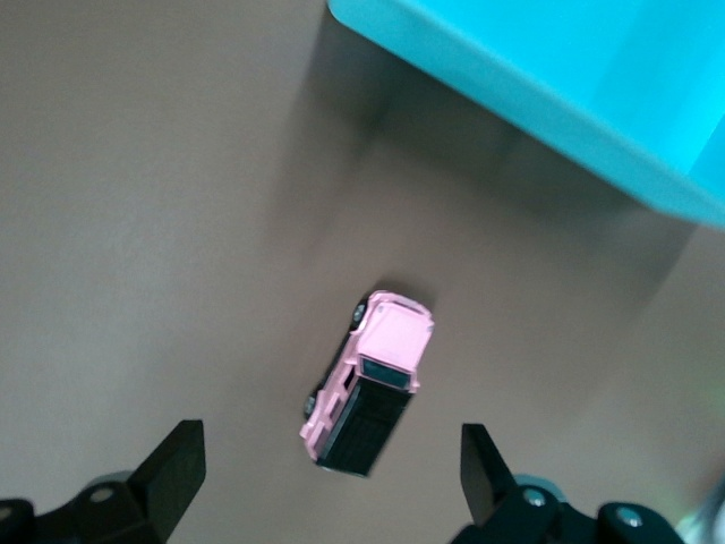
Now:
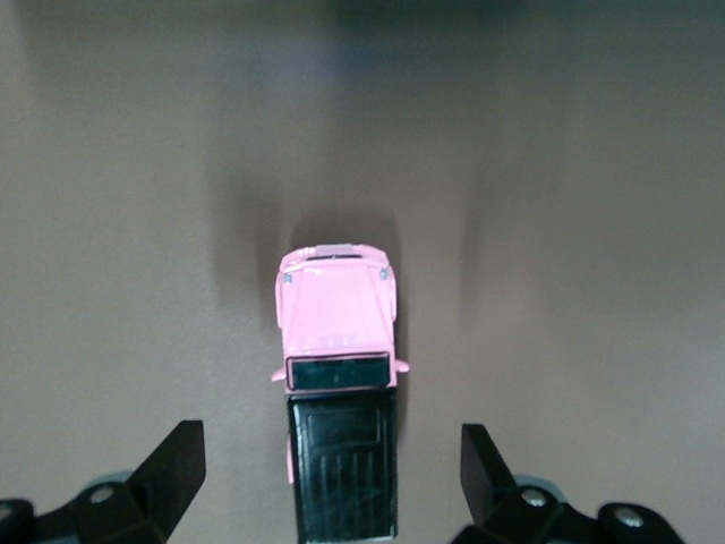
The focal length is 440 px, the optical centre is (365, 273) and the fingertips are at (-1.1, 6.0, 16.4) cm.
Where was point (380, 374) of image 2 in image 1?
[403, 383]
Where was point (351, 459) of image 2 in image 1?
[372, 424]
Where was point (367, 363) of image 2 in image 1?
[399, 374]
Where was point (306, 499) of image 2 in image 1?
[336, 438]
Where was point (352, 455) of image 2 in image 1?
[374, 422]
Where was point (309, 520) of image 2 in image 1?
[329, 452]
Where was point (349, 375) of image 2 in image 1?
[388, 377]
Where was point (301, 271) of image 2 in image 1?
[389, 309]
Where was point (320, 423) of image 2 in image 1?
[366, 397]
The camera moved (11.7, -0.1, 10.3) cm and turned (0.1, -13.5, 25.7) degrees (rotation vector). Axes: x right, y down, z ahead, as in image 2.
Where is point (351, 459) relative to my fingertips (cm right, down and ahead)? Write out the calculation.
Same point in image 1: (372, 424)
Lens distortion: small
Corrected for the turn = (372, 424) rotated by (-0.1, 13.5, -25.7) degrees = (544, 390)
Disparity in x = 544 - 351 = 193 px
Pixels from centre = 544 - 365 = 179 px
Depth = (focal length * move right - pixels from centre * move ahead) / disparity = (440 * 11.7 - 179 * 10.3) / 193 = (5148 - 1843.7) / 193 = 3304.3 / 193 = 17.1 cm
Right of the camera = (x - centre x) * depth / focal length = (351 - 365) * 17.1 / 440 = -0.5 cm
Down from the camera = (y - centre y) * depth / focal length = (459 - 273) * 17.1 / 440 = 7.2 cm
From the fingertips = (right, down, depth) - fingertips = (-0.5, 7.2, 17.1) - (-1.1, 6.0, 16.4) = (0.6, 1.2, 0.7) cm
Between the fingers? maybe
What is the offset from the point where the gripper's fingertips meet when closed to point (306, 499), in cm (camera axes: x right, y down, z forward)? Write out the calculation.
Same point in image 1: (336, 438)
Lens distortion: small
Corrected for the turn = (336, 438) rotated by (-0.1, 13.5, -25.7) degrees = (515, 417)
Disparity in x = 515 - 306 = 209 px
Pixels from centre = 515 - 365 = 150 px
Depth = (focal length * move right - pixels from centre * move ahead) / disparity = (440 * 11.7 - 150 * 10.3) / 209 = (5148 - 1545) / 209 = 3603 / 209 = 17.2 cm
Right of the camera = (x - centre x) * depth / focal length = (306 - 365) * 17.2 / 440 = -2.3 cm
Down from the camera = (y - centre y) * depth / focal length = (499 - 273) * 17.2 / 440 = 8.8 cm
From the fingertips = (right, down, depth) - fingertips = (-2.3, 8.8, 17.2) - (-1.1, 6.0, 16.4) = (-1.2, 2.8, 0.8) cm
Between the fingers? no
